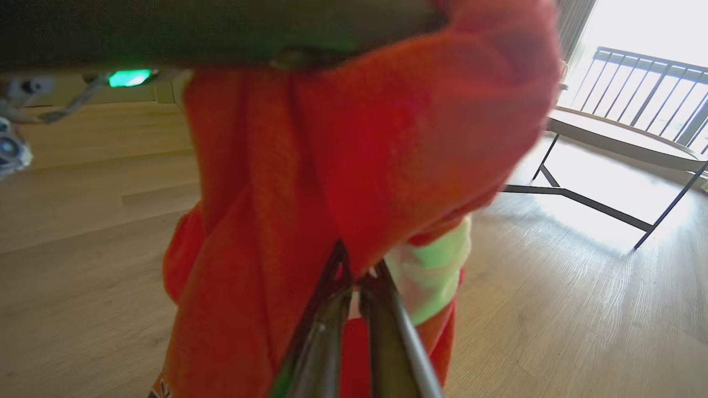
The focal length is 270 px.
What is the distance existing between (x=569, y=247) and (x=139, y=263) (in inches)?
60.14

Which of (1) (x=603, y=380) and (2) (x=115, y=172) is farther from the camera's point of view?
(2) (x=115, y=172)

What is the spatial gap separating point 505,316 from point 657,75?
10.842ft

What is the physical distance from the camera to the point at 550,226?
4.076 ft

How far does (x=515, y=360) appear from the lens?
25.72 inches

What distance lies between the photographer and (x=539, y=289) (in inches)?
34.54

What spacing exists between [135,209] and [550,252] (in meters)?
1.547

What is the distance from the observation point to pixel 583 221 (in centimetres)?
133.0

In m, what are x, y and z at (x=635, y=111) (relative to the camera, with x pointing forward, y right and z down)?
(2.610, 2.802, -0.866)

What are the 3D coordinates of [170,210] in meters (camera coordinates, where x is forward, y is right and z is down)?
(0.963, -0.649, 0.043)

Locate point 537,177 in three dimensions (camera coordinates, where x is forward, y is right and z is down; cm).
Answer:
(172.6, 116.8, -13.0)

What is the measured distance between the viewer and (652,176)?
85.49 inches

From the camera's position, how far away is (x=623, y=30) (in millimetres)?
2496

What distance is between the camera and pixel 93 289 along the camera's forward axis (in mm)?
651

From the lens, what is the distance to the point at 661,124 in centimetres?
251.6

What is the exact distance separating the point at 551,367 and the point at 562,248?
0.627 metres

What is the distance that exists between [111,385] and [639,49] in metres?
4.133

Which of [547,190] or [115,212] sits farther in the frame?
[547,190]

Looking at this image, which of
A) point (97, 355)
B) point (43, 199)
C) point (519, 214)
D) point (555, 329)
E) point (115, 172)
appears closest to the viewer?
point (97, 355)

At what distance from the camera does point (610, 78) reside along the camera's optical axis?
8.746 ft

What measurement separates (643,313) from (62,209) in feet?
6.375

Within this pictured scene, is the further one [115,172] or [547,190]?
[547,190]

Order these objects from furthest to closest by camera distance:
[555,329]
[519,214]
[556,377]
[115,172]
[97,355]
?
[519,214], [115,172], [555,329], [556,377], [97,355]
